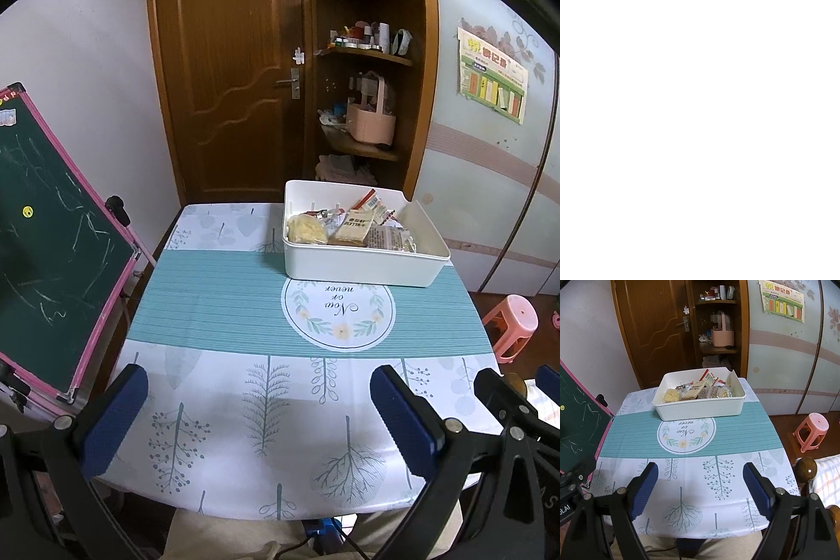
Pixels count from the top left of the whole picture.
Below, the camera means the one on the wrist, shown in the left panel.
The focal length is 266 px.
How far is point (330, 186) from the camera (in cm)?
55.1
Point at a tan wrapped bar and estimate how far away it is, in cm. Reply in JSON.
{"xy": [355, 226], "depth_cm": 47.0}
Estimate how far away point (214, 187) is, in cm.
166.8
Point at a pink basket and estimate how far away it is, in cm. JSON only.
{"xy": [370, 123], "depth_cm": 83.9}
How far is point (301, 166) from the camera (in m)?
1.492
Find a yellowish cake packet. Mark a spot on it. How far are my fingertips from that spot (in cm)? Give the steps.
Where the fingertips would meet: at (254, 361), depth ≈ 13.1 cm
Yellowish cake packet: at (307, 228), depth ≈ 47.3 cm
Forward = object depth - fingertip depth = 47.3 - 13.1 = 34.2 cm
Right of the fingertips ≈ 9.6 cm
Down from the fingertips ≈ -15.1 cm
Total distance = √(forward² + right² + down²) = √(34.2² + 9.6² + (-15.1)²) = 38.6 cm
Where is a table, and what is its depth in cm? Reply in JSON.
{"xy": [215, 293], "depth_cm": 45.9}
